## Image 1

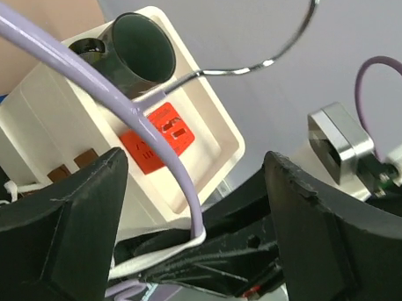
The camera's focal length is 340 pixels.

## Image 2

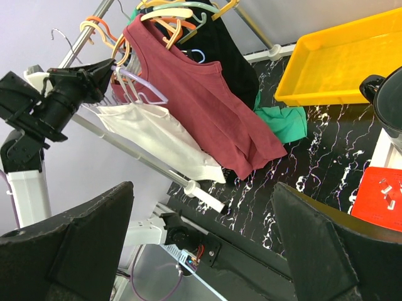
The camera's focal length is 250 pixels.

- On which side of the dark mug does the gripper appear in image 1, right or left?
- Right.
